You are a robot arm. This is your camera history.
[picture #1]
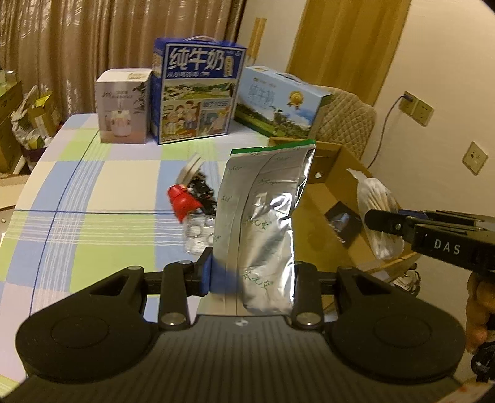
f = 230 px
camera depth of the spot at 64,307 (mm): 52
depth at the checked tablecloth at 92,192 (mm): 425
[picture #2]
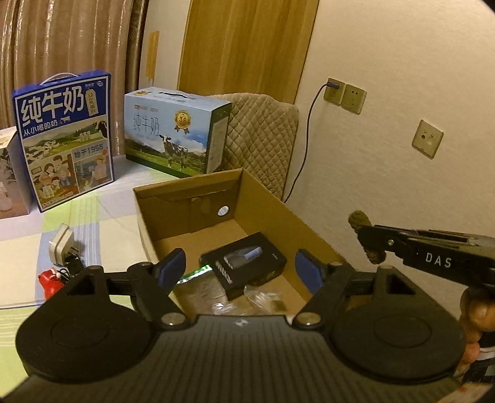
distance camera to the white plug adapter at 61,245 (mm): 300
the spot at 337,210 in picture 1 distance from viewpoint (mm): 479
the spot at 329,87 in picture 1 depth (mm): 810
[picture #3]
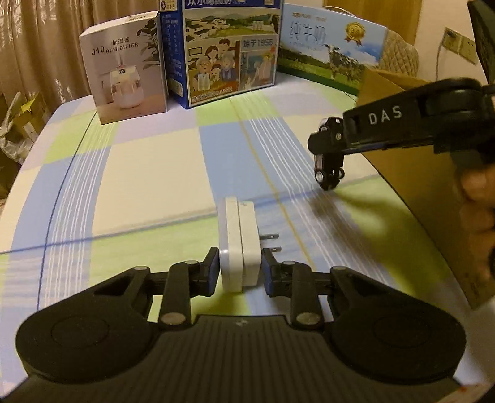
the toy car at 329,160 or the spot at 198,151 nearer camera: toy car at 329,160
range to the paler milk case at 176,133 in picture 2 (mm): 546
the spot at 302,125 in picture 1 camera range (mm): 666
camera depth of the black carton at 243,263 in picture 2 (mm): 366
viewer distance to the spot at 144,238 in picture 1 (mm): 383
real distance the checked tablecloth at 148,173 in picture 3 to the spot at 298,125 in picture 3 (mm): 253
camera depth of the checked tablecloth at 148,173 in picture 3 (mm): 285
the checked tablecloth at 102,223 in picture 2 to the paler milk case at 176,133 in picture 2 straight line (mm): 280
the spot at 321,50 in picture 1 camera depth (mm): 702
